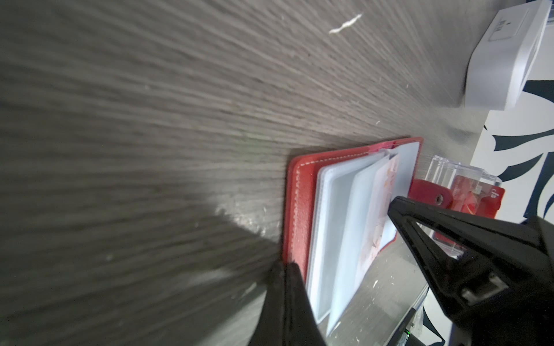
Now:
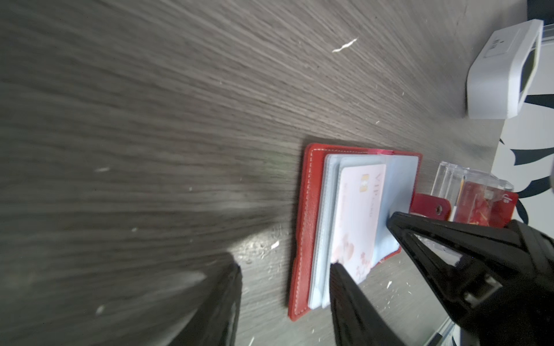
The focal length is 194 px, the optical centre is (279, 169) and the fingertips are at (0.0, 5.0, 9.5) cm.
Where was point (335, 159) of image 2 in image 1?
[331, 174]
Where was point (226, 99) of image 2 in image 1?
[160, 114]
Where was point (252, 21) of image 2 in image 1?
out of view
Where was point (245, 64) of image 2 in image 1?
[192, 54]
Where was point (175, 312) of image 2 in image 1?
out of view
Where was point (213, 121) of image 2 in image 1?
[140, 151]
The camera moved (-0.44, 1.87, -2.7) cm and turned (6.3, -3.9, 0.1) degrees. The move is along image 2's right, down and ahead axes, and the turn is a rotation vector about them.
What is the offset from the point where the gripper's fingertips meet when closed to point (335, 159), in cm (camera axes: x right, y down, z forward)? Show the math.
In image 1: (331, 174)
Lens distortion: small
Corrected for the turn = (331, 174) rotated by (-6.3, 3.9, -0.1) degrees = (346, 196)
Shift in y = 196 - 159 = 37 px
Pixels from centre = 196 - 169 = 27 px
Depth = (focal length · move down - pixels from centre · move ahead) / shift = (194 · 1.87 - 27 · (-2.7)) / 37 = (362.78 - (-72.9)) / 37 = 435.68 / 37 = 11.8 cm
Right of the camera = (x - centre x) · depth / focal length = (335 - 279) · 11.8 / 194 = 3.4 cm
Down from the camera = (y - centre y) · depth / focal length = (159 - 169) · 11.8 / 194 = -0.6 cm
From the fingertips = (right, down, depth) - fingertips = (3.4, -0.6, 11.8) - (0.0, 5.0, 9.5) = (3.4, -5.6, 2.3) cm
Between the fingers? no
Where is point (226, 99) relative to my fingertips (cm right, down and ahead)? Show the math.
In image 1: (160, 114)
Lens distortion: small
Corrected for the turn = (160, 114) rotated by (-6.3, 3.9, -0.1) degrees = (180, 138)
Shift in x = 180 - 226 = -46 px
Pixels from centre = 180 - 279 = -99 px
Depth = (focal length · move right - pixels from centre · move ahead) / shift = (194 · (-0.44) - (-99) · (-2.7)) / (-46) = (-85.36 - 267.3) / (-46) = -352.66 / (-46) = 7.7 cm
Right of the camera ≈ -2.1 cm
Down from the camera ≈ -2.6 cm
From the fingertips = (right, down, depth) - fingertips = (-2.1, -2.6, 7.7) - (0.0, 5.0, 9.5) = (-2.1, -7.6, -1.8) cm
Between the fingers? no
